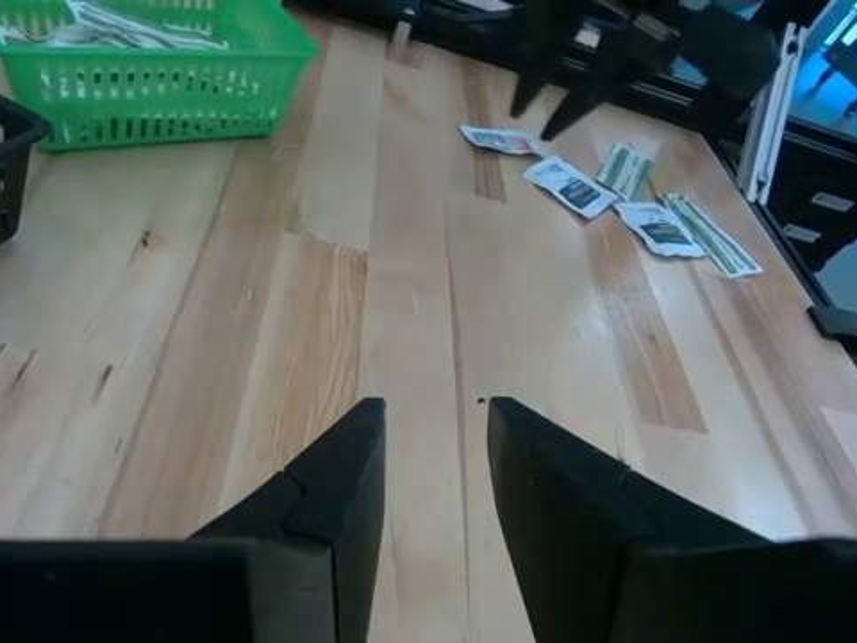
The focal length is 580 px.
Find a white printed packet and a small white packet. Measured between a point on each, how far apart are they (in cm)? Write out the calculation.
White printed packet: pixel (627, 168), depth ≈ 45.6 cm
Small white packet: pixel (552, 172), depth ≈ 41.6 cm
Difference across the image ≈ 7.2 cm
Depth difference = 45.6 - 41.6 = 4.0 cm
Straight-line distance = √(difference across the image² + depth difference²) = √(7.2² + 4.0²) = 8.2 cm
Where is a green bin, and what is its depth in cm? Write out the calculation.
Pixel: (120, 97)
Edges: (8, 75), (300, 75)
Span in the image = 300 - 8 = 292 px
Physical span ≈ 13.8 cm
Depth = focal length · physical span / span in the image = 580 · 13.8 / 292 = 27.4 cm
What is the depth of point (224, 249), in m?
0.27
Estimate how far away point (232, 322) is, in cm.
24.6
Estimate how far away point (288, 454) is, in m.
0.21
